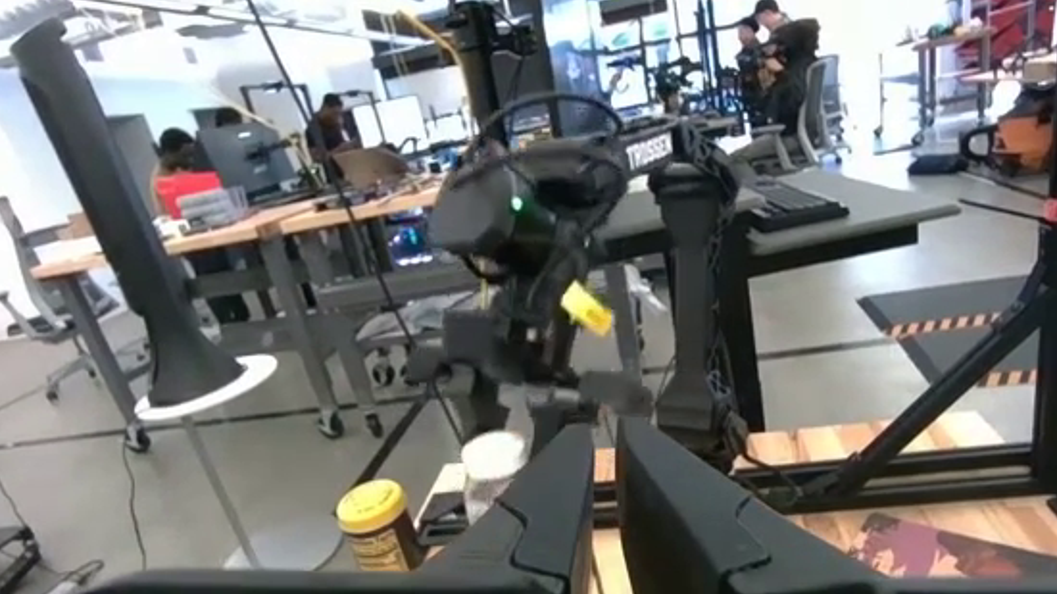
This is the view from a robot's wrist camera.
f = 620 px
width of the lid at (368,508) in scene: 5 cm
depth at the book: 63 cm
